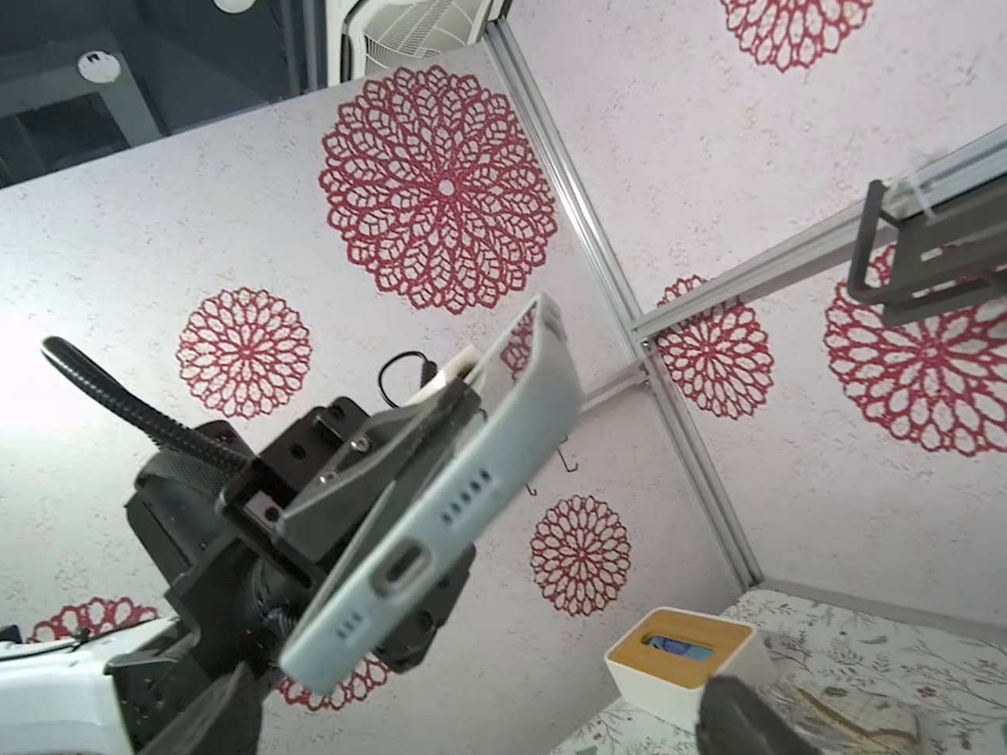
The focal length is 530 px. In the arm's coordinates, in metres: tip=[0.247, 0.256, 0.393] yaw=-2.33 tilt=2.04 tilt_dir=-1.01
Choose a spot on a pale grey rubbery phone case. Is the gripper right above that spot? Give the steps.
Pale grey rubbery phone case: pixel (442, 519)
Spot straight below the gripper: below the picture
Gap right in the picture: about 0.010 m
Gap up in the picture: about -0.015 m (measured parallel to the ground, though from here the point appears above the landing spot)
Picture right, in the arm's axes = (cos(yaw), sin(yaw)) = (cos(-2.33), sin(-2.33)) = (-0.688, -0.725)
Picture up, in the arm's axes = (-sin(yaw), cos(yaw)) = (0.725, -0.688)
Move = gap right * picture right + gap up * picture up = 0.010 * (-0.688, -0.725) + (-0.015) * (0.725, -0.688) = (-0.018, 0.003) m
Target = tip + move = (0.247, 0.256) + (-0.018, 0.003) = (0.229, 0.259) m
Distance to move = sqrt((-0.018)^2 + 0.003^2) = 0.018 m
Lined up (within 0.02 m)? 0.018 < 0.02, so yes
